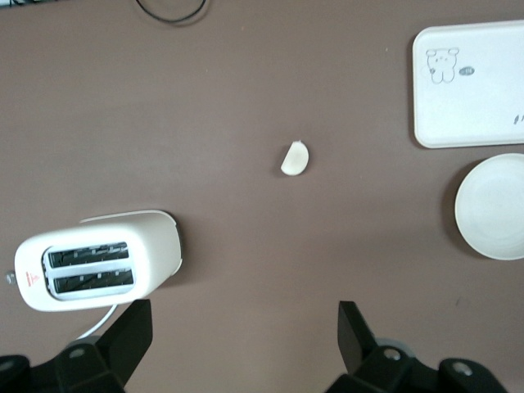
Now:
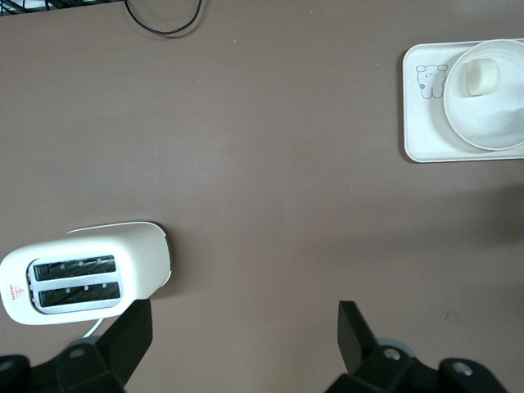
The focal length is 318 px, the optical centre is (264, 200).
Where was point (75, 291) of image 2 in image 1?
[89, 279]
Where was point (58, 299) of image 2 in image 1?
[72, 286]
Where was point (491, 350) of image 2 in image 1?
[502, 336]
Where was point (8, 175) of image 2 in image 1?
[20, 166]
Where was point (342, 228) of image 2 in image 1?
[352, 215]
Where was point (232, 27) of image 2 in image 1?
[240, 14]
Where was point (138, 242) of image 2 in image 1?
[150, 231]
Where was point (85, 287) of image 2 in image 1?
[98, 275]
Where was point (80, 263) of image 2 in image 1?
[93, 251]
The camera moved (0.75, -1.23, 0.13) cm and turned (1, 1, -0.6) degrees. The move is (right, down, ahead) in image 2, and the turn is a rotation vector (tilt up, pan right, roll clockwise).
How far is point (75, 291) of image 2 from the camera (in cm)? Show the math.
In image 1: (89, 279)
Lens distortion: small
Corrected for the turn = (89, 279) rotated by (-1, -1, 0.6) degrees = (80, 284)
Shift in y = 284 - 291 = -7 px, too small to triangulate
Depth ≈ 56.4 cm
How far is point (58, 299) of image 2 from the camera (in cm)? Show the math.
In image 1: (72, 286)
Lens distortion: small
Corrected for the turn = (72, 286) rotated by (-1, -1, 0.6) degrees = (62, 291)
Shift in y = 291 - 299 = -8 px, too small to triangulate
Depth ≈ 53.2 cm
